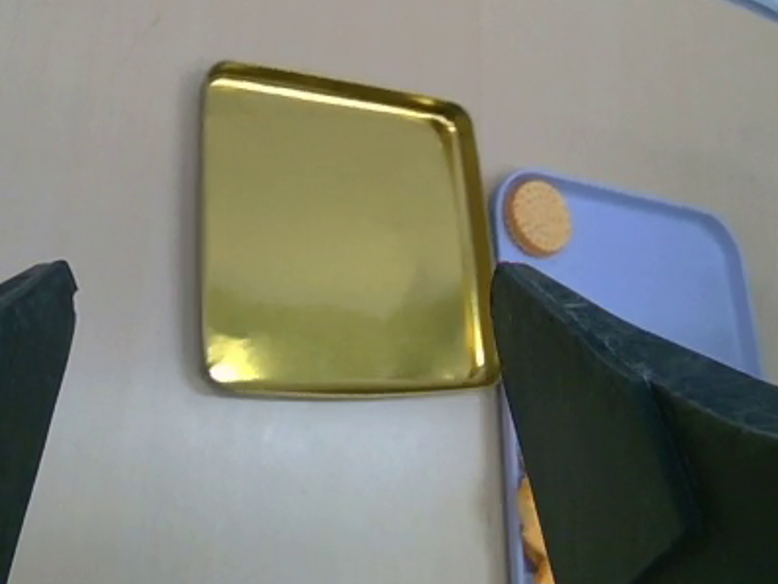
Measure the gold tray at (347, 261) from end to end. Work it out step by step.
Actual size: about 17.6 cm
Edges: (349, 85), (349, 394)
Size in the image = 394 - 85 = 309 px
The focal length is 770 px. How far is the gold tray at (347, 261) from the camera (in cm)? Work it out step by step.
Distance = focal length * actual size / size in the image = 770 * 17.6 / 309 = 43.9 cm
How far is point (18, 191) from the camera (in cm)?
35.6
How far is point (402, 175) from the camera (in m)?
0.452
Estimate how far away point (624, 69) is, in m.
0.576
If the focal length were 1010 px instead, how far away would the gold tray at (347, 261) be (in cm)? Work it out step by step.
Distance = focal length * actual size / size in the image = 1010 * 17.6 / 309 = 57.5 cm
